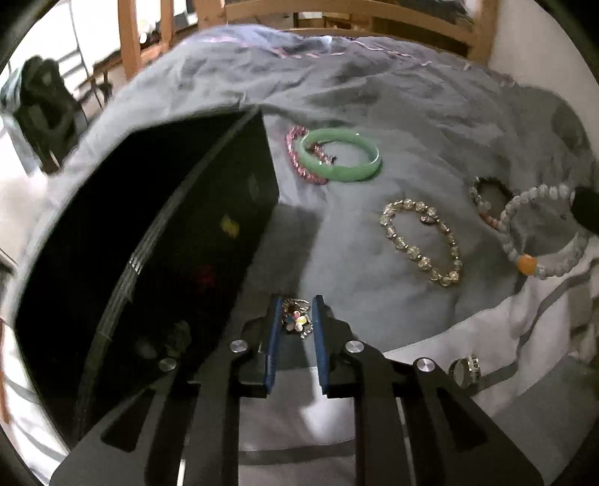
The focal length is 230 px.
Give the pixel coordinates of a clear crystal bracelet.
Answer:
(421,243)

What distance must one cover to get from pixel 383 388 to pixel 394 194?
140 millimetres

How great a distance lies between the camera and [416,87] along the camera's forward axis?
255 millimetres

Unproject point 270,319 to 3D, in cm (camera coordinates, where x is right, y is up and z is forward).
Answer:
(-1.2, -3.0, 9.4)

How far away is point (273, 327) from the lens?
0.089m

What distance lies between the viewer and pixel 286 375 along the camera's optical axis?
104mm

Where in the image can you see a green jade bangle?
(341, 159)

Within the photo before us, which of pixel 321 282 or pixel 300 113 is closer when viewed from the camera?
pixel 321 282

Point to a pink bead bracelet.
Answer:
[300, 161]

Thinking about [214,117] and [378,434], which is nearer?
[378,434]

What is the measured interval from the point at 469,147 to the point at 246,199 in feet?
0.800

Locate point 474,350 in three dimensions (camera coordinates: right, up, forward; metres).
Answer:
(0.110, -0.063, 0.102)

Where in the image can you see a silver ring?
[464, 368]

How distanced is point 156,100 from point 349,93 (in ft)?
0.750

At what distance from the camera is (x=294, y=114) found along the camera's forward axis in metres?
0.211

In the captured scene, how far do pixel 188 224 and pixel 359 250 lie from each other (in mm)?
100

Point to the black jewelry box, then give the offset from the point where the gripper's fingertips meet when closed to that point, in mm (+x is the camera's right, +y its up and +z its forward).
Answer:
[157, 239], offset (-43, 38, -69)

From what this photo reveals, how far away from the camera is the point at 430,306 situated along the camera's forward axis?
0.384 ft

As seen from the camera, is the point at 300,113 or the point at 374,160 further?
the point at 300,113

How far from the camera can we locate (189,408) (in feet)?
0.181

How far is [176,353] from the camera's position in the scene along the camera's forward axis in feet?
0.245

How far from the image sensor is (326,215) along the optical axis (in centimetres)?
15.7
